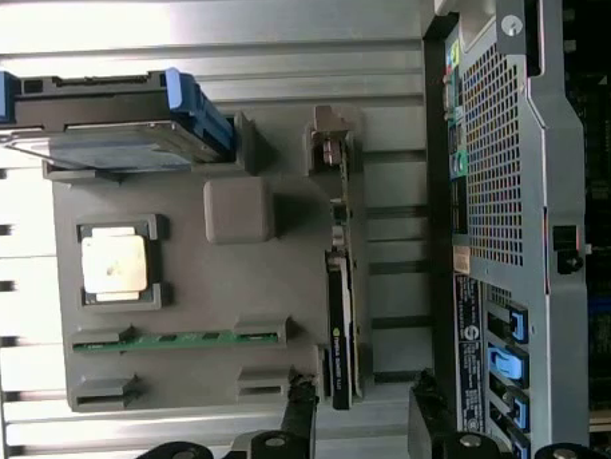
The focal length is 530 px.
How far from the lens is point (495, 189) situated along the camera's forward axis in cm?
26.8

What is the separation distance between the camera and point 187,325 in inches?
14.81

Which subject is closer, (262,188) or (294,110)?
(262,188)

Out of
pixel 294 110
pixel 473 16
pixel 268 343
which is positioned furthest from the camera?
pixel 294 110

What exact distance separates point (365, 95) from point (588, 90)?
15.4cm

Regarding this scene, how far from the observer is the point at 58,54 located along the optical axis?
1.264 ft

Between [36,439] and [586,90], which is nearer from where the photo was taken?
[586,90]

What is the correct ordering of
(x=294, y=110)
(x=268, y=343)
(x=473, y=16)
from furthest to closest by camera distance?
(x=294, y=110) → (x=268, y=343) → (x=473, y=16)

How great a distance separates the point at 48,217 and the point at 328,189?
0.656ft

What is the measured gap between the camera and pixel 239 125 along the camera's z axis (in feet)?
1.098

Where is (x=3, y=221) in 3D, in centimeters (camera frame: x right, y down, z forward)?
(-21.5, -0.6, 38.7)

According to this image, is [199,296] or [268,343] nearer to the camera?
[268,343]

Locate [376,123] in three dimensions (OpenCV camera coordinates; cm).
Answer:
(5.1, -7.5, 37.6)

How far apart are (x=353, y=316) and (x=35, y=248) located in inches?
9.44

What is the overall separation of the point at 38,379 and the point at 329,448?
0.713 ft

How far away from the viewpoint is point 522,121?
0.742ft

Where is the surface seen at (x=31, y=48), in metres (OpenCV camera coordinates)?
(-0.194, -0.128, 0.386)

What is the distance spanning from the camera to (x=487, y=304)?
1.138 feet

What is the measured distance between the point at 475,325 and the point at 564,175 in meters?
0.177

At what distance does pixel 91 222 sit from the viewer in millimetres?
366

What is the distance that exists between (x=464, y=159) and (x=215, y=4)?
20.7cm

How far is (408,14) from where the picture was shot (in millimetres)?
374

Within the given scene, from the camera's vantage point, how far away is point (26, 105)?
0.227m
